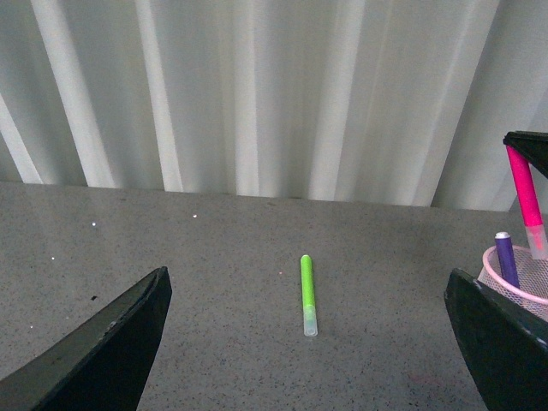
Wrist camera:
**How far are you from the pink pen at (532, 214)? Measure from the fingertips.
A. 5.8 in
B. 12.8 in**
B. 12.8 in

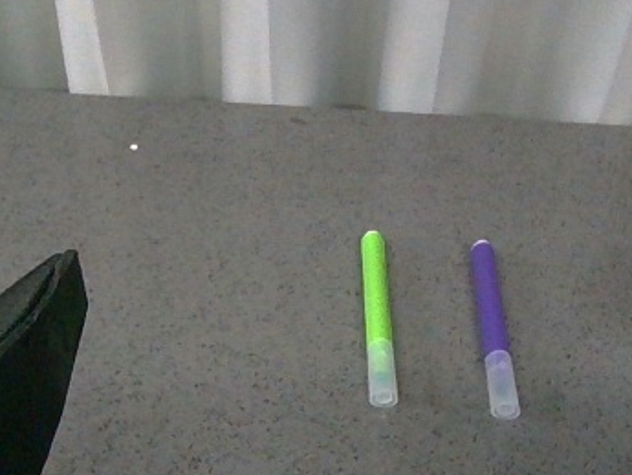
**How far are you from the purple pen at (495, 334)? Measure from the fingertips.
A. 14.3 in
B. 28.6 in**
A. 14.3 in

